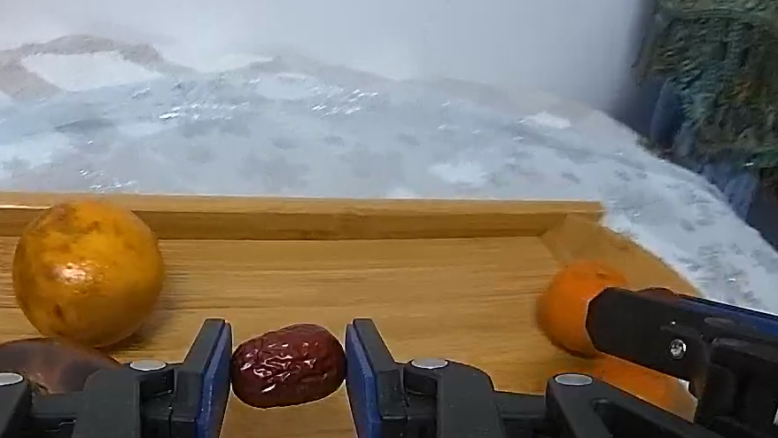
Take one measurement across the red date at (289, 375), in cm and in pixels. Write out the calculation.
Actual span ≈ 1.7 cm
Edges: (278, 329), (296, 403)
Span in pixels = √((296 − 278)² + (403 − 329)²) = 76 px
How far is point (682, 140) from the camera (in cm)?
60.7
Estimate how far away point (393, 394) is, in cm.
10.7
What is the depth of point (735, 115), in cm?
58.8
